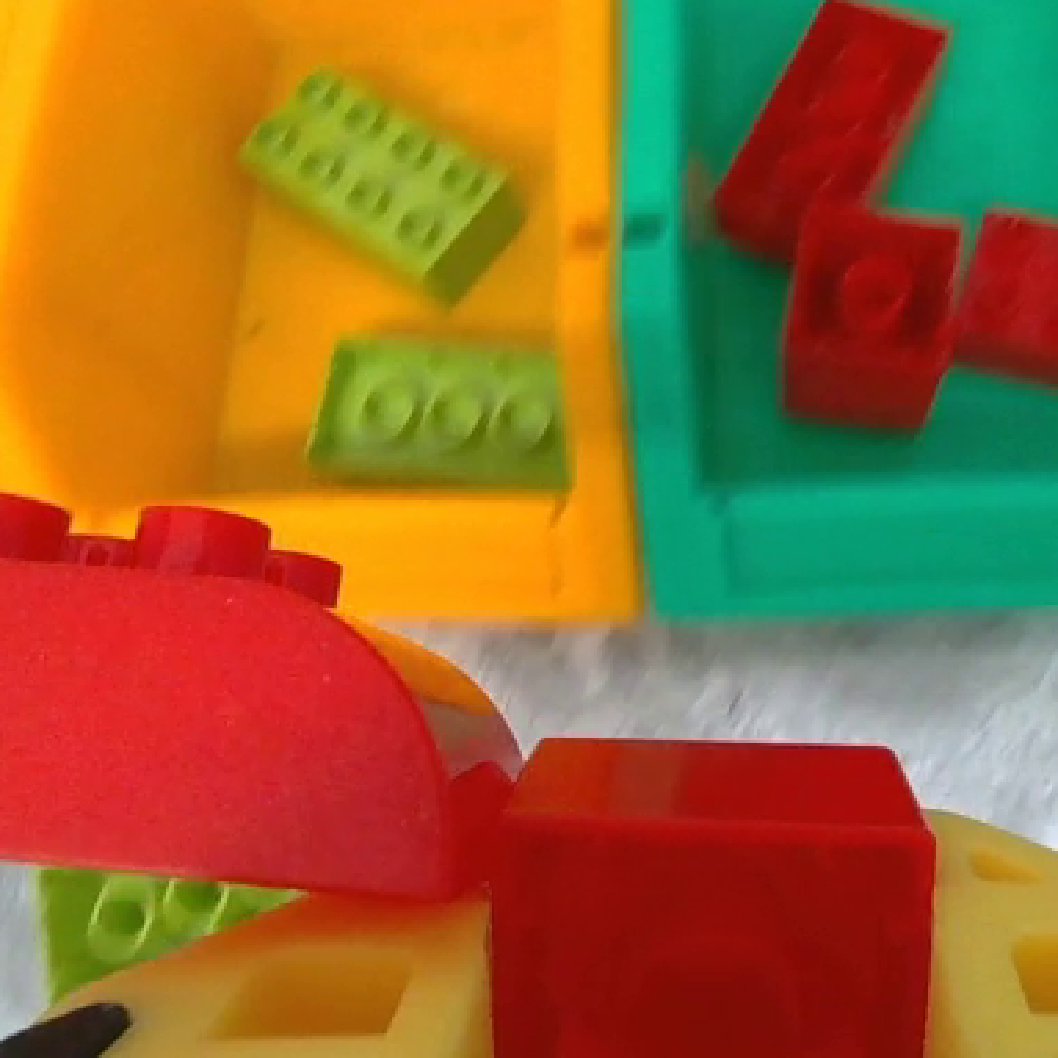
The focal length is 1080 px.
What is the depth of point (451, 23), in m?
0.287
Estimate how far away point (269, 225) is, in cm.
27.9
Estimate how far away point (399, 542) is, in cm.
20.7
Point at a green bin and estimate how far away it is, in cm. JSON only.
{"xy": [993, 537], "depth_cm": 19.7}
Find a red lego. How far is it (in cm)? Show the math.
Location: (703, 918)
Opposite edges: (490, 936), (929, 936)
Size in pixels = 929 - 490 = 439 px
Physical size ≈ 2.7 cm
Distance = focal length × physical size / size in pixels = 1080 × 2.7 / 439 = 6.6 cm
